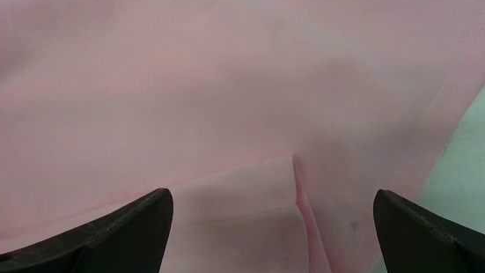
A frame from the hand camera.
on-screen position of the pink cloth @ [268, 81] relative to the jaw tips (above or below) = above
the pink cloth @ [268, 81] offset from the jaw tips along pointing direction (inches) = 2.6
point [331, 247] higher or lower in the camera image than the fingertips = lower
